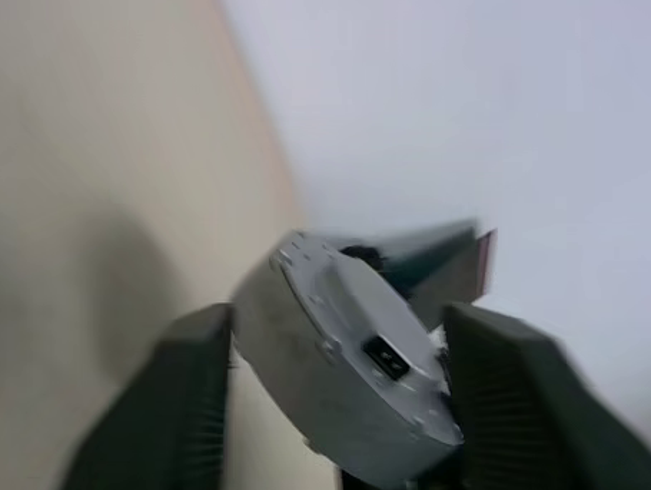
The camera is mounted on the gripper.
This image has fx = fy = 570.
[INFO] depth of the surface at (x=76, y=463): 6.3 cm
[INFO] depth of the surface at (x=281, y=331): 10.7 cm
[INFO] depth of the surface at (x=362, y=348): 10.5 cm
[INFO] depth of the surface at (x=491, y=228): 81.5 cm
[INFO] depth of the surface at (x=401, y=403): 10.1 cm
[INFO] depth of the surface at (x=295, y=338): 10.5 cm
